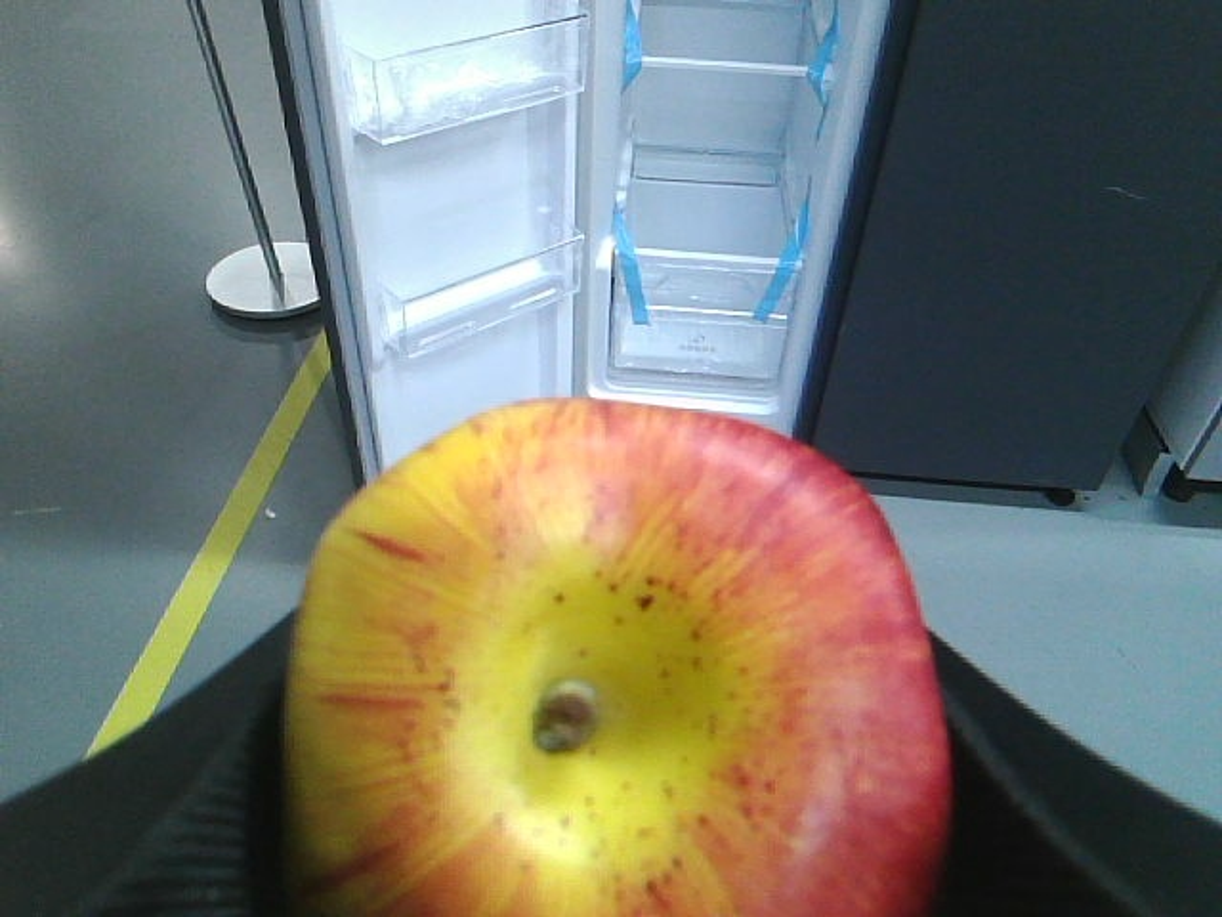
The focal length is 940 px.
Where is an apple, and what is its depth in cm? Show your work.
Pixel: (613, 663)
Edge pixels: (291, 658), (930, 658)
Apparent size = 930 - 291 = 639 px
Actual size ≈ 5.9 cm
Distance = focal length × actual size / apparent size = 940 × 5.9 / 639 = 8.7 cm
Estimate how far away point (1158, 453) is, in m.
1.590
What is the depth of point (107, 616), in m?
1.362
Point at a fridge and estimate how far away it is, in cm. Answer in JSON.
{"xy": [566, 195], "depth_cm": 124.4}
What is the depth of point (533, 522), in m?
0.089
